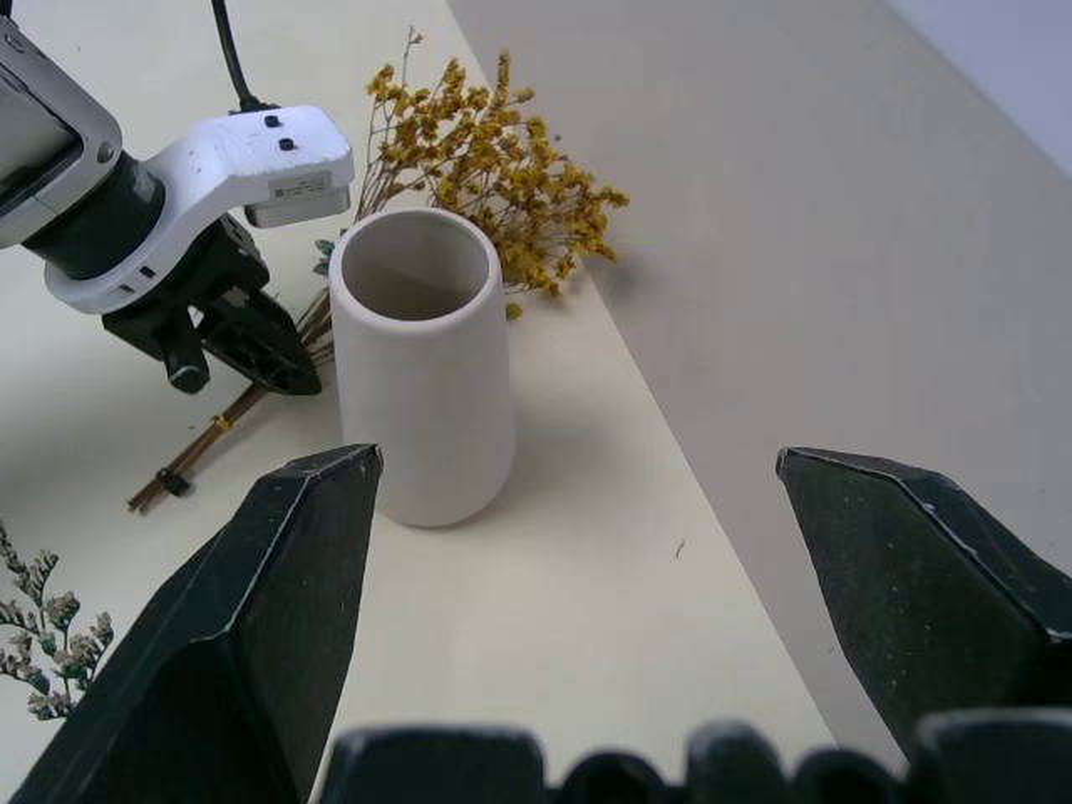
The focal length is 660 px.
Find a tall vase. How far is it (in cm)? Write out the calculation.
Location: (456, 427)
Edges: (338, 374), (508, 359)
Size in the image = sqrt((508 - 338)**2 + (374 - 359)**2) = 171 px
Physical size ~ 6.5 cm
Distance = focal length * physical size / size in the image = 660 * 6.5 / 171 = 25.1 cm
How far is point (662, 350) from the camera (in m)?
0.391
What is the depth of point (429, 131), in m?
0.356
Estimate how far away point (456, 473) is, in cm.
28.4
